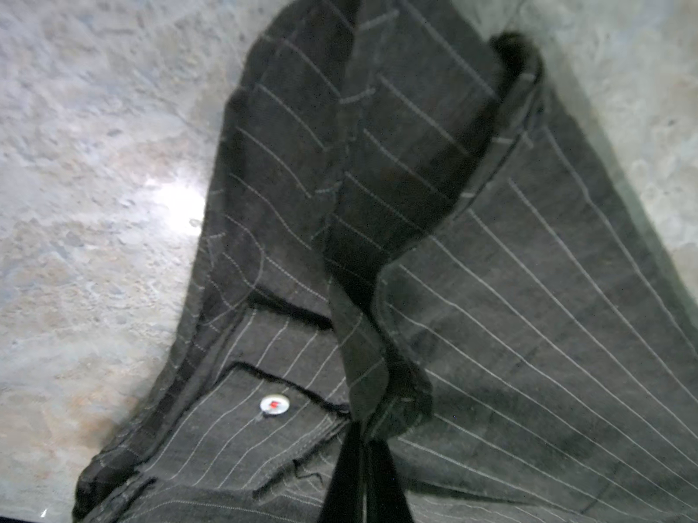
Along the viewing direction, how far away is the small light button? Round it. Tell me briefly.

The camera is separated from the small light button by 12 cm.

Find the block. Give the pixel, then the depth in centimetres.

I'd need a view that shows the block, and this one doesn't.

